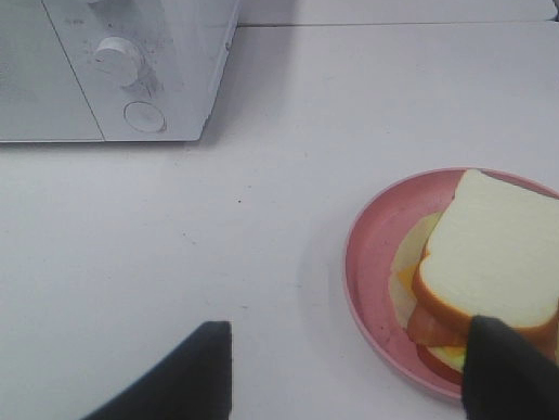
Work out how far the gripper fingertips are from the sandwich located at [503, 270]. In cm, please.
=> I'd put it at 26.9 centimeters.
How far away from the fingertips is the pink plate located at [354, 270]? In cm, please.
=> Looks like 30.8 centimeters.
